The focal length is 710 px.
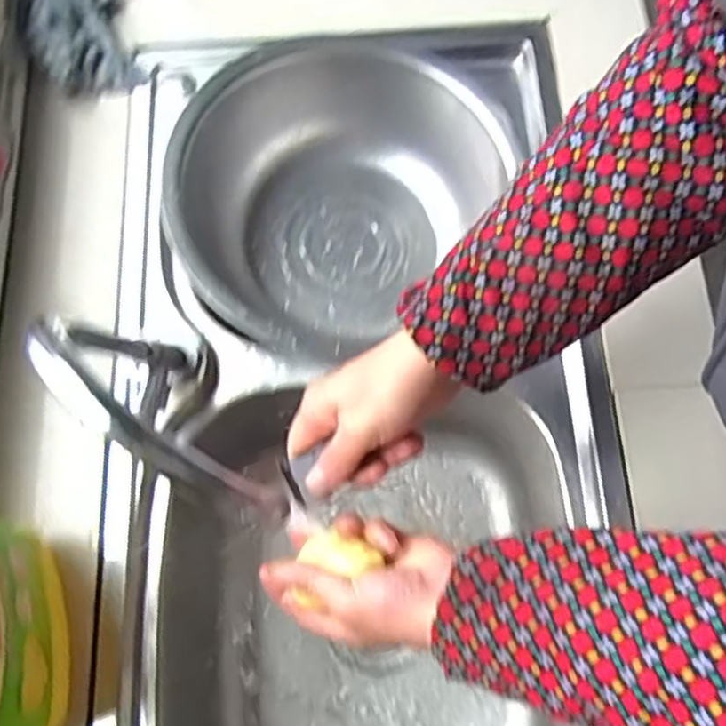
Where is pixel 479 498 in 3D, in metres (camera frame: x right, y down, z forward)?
(0.120, 0.139, 0.714)

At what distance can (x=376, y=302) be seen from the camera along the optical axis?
70.8cm

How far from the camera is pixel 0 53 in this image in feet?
2.171

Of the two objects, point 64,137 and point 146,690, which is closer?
point 146,690

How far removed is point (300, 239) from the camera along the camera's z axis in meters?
0.728

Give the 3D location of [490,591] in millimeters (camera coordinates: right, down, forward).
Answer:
(70, 125, 380)

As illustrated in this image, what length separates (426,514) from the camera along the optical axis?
2.336 feet

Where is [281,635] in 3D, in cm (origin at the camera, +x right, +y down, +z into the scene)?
(-7.7, 26.5, 68.2)

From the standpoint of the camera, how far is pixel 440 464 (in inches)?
28.07

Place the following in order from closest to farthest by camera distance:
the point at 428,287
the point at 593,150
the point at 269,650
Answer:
the point at 593,150 → the point at 428,287 → the point at 269,650

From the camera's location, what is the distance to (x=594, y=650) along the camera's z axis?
32.9 cm

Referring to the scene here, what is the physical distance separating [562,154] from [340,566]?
282 millimetres

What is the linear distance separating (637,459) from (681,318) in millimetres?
129

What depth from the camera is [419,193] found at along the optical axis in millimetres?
745

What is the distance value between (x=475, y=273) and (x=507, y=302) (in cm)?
2.5

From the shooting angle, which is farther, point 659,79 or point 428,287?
point 428,287

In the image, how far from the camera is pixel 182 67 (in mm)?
703

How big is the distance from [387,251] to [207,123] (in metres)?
0.209

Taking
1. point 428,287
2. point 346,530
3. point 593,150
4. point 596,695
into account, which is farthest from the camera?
point 346,530

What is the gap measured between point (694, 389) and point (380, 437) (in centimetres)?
27.2

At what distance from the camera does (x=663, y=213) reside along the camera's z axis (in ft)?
1.208

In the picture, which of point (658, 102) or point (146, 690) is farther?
point (146, 690)

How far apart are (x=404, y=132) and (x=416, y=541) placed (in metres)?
0.428
